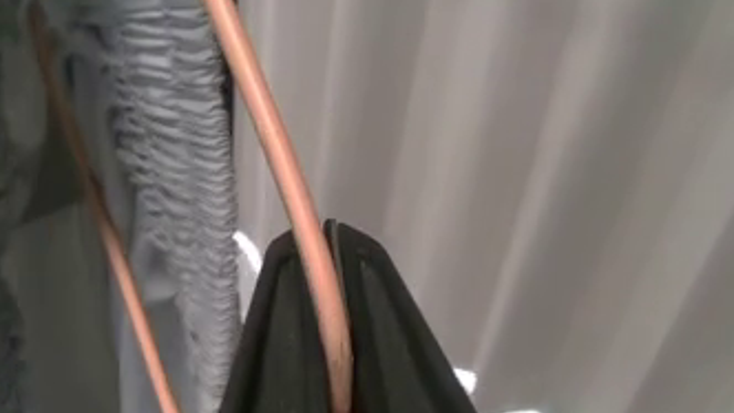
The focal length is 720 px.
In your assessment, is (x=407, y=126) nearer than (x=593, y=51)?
No

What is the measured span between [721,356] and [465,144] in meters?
0.51

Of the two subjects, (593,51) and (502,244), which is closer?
(593,51)

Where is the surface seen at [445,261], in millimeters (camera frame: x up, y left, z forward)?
(-108, -146, 1401)

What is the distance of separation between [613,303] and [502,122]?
0.35m

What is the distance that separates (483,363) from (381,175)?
0.41 metres

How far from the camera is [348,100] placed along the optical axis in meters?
1.35

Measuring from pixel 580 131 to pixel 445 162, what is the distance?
0.822 ft

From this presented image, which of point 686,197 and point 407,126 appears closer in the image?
point 686,197

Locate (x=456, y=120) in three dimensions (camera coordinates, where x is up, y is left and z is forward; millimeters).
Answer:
(143, -146, 1250)

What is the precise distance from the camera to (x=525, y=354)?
135.5 centimetres

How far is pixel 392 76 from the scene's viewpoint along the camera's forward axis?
129.1 centimetres

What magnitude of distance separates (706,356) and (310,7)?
87.2 cm

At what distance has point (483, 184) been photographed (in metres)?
1.27

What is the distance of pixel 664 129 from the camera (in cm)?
105.8

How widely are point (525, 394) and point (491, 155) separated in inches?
19.09

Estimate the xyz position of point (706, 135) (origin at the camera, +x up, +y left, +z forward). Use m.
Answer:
(0.091, -0.445, 1.029)

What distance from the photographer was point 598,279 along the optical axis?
1.22 m

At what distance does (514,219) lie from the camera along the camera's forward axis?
1.27 m

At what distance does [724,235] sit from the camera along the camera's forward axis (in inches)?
42.00

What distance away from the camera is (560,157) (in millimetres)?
1161
